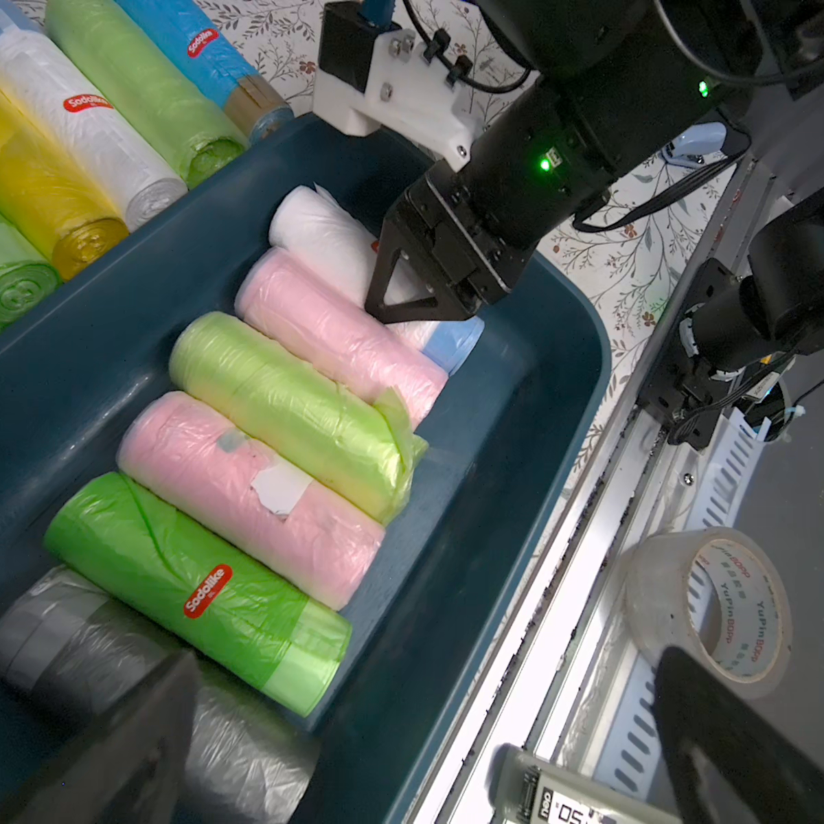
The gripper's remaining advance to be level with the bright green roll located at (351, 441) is 0.147 m.
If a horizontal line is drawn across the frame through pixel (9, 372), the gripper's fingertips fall below it.
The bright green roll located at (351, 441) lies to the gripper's left.
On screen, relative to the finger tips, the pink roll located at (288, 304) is higher.
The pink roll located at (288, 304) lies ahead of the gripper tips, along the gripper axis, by 0.204 m.
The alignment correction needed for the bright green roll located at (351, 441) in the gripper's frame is 0.037 m left and 0.036 m down.
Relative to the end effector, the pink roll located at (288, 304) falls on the left.
